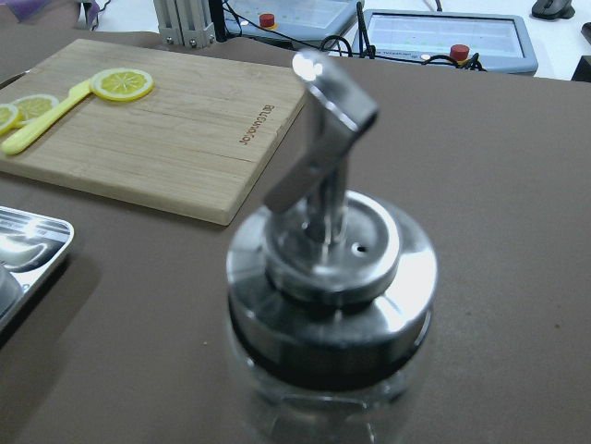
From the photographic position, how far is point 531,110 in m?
0.45

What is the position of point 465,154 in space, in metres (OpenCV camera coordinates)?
(0.157, -0.061, 0.396)

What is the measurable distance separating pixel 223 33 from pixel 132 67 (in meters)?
0.19

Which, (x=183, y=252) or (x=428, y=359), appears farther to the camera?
(x=183, y=252)

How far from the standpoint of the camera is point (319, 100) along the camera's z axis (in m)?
0.08

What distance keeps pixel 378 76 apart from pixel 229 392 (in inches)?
15.53

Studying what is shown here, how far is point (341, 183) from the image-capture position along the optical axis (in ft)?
0.29

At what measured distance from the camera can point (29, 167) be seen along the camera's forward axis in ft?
1.23

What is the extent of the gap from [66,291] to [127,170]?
0.12 meters

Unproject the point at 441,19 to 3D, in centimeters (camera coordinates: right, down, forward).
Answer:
(27.3, -37.8, 80.3)

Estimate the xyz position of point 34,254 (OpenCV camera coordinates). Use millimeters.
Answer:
(-181, 24, 294)

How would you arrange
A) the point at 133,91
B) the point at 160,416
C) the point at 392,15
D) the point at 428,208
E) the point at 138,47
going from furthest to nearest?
1. the point at 392,15
2. the point at 138,47
3. the point at 133,91
4. the point at 428,208
5. the point at 160,416

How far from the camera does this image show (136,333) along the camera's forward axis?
274 millimetres

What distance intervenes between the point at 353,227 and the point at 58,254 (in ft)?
0.86

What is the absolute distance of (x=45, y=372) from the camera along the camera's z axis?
0.26 m

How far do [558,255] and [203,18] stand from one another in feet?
1.56

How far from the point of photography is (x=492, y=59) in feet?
2.23

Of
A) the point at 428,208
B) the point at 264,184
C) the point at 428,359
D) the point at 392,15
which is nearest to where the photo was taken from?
the point at 428,359

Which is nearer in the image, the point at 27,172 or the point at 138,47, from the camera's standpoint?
the point at 27,172

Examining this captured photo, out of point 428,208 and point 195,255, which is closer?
point 195,255

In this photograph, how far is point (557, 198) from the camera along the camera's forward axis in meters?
0.35

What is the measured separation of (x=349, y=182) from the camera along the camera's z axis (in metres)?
0.37

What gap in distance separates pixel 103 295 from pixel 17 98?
0.968 feet
